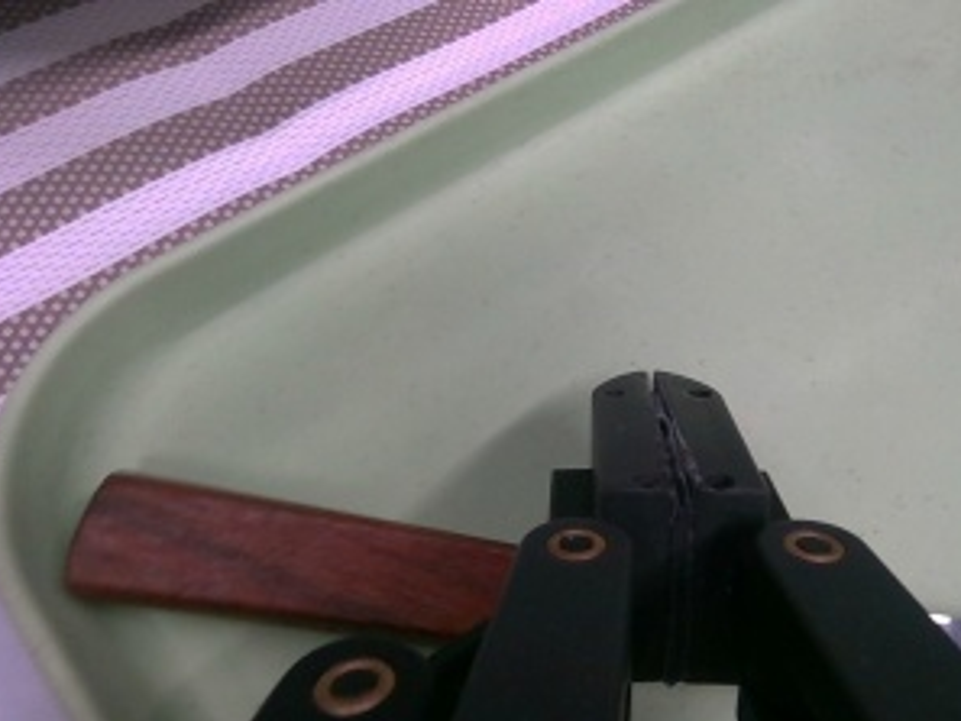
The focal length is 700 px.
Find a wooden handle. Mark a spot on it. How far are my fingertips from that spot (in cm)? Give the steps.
Where the fingertips would meet: at (652, 428), depth ≈ 11.2 cm
Wooden handle: at (292, 560), depth ≈ 9.7 cm
Forward = object depth - fingertip depth = 9.7 - 11.2 = -1.5 cm
Right of the fingertips ≈ -5.1 cm
Down from the fingertips ≈ 1.7 cm
Straight-line distance = √(forward² + right² + down²) = √((-1.5)² + (-5.1)² + 1.7²) = 5.6 cm
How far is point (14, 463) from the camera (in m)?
0.089
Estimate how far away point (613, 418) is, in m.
0.088
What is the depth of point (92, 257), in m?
0.115
